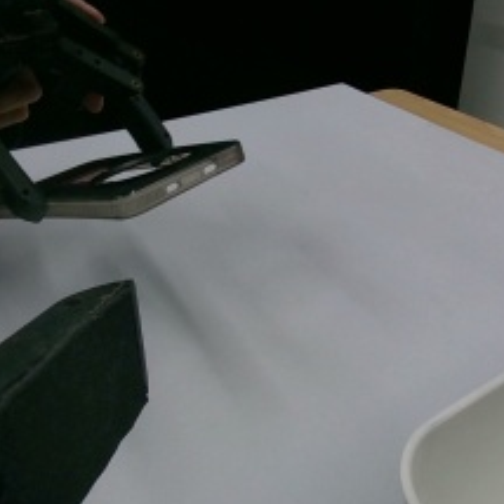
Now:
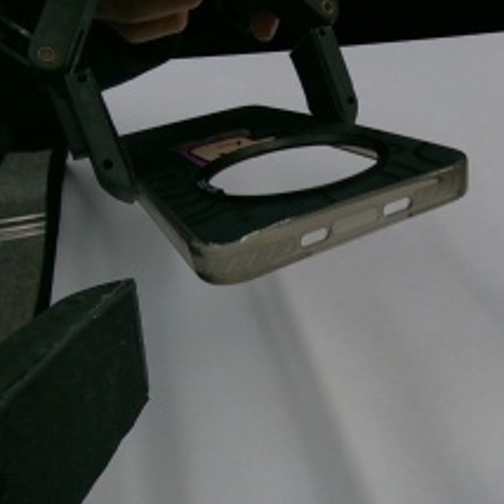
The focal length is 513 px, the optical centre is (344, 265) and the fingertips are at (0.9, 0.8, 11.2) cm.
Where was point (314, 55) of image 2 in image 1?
[137, 113]
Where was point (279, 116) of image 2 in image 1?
[120, 158]
